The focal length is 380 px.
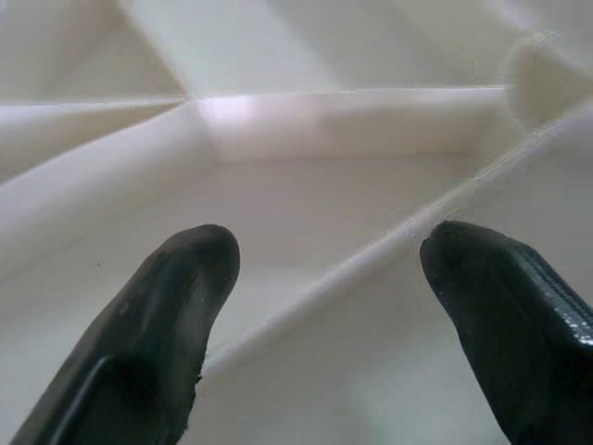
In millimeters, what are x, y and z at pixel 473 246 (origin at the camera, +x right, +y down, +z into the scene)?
(36, 5, 79)

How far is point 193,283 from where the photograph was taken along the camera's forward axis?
0.072m

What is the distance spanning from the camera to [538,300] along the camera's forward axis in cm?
6.3

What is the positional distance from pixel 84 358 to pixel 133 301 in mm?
11

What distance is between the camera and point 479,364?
7.7cm

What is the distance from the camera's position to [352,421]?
0.102 m

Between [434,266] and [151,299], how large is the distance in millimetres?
61

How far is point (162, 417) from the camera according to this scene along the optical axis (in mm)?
63

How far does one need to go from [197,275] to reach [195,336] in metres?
0.012

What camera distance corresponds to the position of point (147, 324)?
2.35 inches

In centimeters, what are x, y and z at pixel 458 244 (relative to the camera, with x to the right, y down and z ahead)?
(3.4, 0.4, 8.2)

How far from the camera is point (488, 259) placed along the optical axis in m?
0.074

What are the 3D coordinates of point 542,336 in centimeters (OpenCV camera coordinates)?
(3.9, 1.8, 6.0)

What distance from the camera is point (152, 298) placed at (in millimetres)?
63

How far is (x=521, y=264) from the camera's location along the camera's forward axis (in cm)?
6.8
